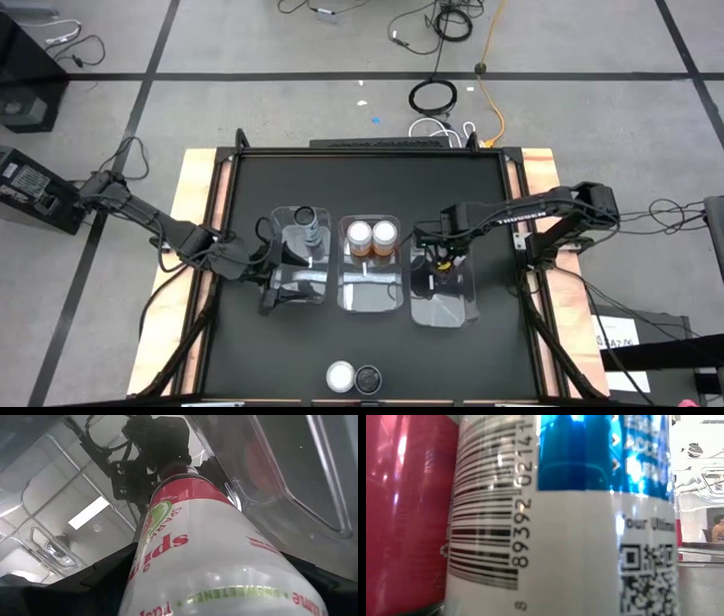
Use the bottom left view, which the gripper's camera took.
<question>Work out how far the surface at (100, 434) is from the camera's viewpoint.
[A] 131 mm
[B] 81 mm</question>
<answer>[A] 131 mm</answer>
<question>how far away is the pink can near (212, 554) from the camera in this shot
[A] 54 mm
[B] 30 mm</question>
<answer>[A] 54 mm</answer>
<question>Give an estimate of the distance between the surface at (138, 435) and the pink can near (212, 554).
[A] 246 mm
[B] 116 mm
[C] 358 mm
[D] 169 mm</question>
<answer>[B] 116 mm</answer>
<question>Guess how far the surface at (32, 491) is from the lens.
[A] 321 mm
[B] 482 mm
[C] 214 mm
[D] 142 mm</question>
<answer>[D] 142 mm</answer>
